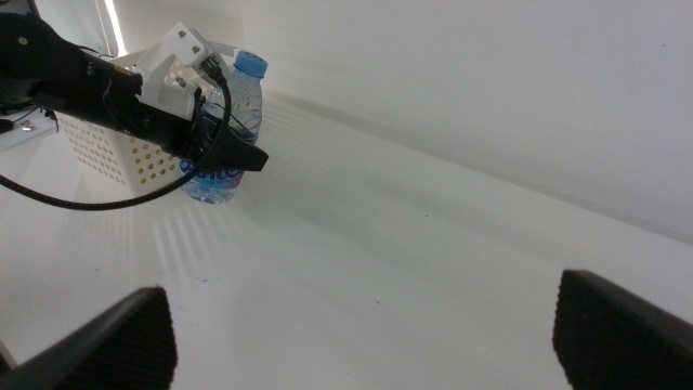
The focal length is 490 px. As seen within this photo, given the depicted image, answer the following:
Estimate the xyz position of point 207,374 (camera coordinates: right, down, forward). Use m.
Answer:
(-0.120, 0.161, 0.447)

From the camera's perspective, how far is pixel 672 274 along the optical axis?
0.54 m

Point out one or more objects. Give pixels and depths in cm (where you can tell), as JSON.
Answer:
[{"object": "white dustbin", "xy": [103, 152], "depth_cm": 66.5}, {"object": "blue-capped water bottle", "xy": [248, 105]}, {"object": "table", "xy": [434, 283], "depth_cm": 53.8}]

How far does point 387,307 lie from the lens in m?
0.51

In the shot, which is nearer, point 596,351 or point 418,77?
point 596,351

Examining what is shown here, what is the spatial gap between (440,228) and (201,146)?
316 mm

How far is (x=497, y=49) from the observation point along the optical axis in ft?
2.24

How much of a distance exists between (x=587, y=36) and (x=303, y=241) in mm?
429

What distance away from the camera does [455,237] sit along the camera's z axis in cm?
60.5

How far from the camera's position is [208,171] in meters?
0.50

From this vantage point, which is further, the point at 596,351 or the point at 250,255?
the point at 250,255

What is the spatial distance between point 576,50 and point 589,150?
13.5 cm

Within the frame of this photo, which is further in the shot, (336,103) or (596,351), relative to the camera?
(336,103)

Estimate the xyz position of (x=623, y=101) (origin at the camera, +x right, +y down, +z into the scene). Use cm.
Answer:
(35.2, -11.9, 60.9)

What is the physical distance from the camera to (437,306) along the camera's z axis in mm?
510

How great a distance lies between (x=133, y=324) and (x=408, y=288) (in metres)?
0.45

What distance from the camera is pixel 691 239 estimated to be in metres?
0.63

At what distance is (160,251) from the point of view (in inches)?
23.31
